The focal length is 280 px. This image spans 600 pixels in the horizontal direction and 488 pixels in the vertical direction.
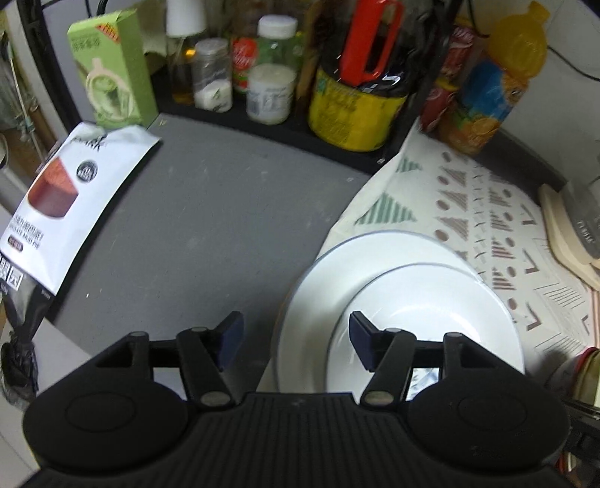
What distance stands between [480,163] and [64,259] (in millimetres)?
547

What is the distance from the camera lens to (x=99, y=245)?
232 millimetres

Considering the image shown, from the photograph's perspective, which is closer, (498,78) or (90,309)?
(90,309)

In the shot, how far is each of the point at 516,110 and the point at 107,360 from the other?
560 millimetres

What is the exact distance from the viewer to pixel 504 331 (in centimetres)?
17.8

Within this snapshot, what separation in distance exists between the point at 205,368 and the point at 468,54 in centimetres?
42.1

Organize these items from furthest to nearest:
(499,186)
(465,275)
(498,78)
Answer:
1. (499,186)
2. (498,78)
3. (465,275)

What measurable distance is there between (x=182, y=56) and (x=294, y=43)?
13.9cm

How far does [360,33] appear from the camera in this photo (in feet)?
0.57

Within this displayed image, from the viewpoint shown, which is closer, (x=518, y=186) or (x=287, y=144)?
(x=287, y=144)

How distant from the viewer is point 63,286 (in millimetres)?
207

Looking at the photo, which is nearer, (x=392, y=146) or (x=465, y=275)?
(x=465, y=275)

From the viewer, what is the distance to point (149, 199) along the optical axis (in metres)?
0.26

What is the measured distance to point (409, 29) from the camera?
174 mm

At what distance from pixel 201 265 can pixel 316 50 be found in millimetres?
255

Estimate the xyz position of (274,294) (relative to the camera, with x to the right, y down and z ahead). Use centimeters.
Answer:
(-1.9, 3.8, 23.5)

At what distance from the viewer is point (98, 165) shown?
0.23 meters

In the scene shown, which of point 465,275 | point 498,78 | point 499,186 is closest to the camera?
point 465,275

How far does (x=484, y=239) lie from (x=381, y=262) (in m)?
0.19

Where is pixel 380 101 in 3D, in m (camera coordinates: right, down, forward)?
(0.079, -0.140, 0.228)

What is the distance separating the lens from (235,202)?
27.1cm

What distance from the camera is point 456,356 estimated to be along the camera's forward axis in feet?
0.25

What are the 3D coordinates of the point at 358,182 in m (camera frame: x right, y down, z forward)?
(0.068, -0.075, 0.299)
